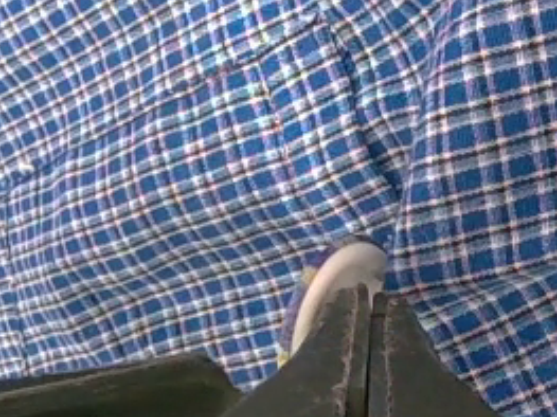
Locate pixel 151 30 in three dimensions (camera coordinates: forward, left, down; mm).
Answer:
(183, 27, -38)

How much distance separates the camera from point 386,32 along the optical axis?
0.15 m

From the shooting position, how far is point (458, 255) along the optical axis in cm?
14.0

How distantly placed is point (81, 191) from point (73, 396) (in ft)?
0.20

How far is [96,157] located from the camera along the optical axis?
0.20 m

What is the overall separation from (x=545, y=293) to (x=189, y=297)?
0.09m

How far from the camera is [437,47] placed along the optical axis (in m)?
0.14

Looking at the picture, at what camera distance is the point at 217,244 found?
18.2cm

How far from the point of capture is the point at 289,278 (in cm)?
17.6

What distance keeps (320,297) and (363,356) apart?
0.149ft

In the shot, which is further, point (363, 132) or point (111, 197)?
point (111, 197)

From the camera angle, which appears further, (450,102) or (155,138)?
(155,138)

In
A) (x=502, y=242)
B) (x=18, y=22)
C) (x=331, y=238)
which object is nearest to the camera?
(x=502, y=242)

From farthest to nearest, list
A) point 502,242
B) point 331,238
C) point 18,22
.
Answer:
point 18,22 → point 331,238 → point 502,242

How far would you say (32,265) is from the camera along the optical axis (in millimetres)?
216

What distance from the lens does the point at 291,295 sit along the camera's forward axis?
0.18m

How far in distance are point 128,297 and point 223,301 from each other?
2.8cm

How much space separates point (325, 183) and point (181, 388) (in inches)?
1.90

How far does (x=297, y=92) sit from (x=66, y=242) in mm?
74

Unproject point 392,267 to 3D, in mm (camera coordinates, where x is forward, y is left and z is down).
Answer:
(147, -21, 11)

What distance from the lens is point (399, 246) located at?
145 mm

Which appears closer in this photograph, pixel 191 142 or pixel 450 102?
pixel 450 102

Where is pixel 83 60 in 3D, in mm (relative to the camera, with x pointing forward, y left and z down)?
(195, 44, -34)
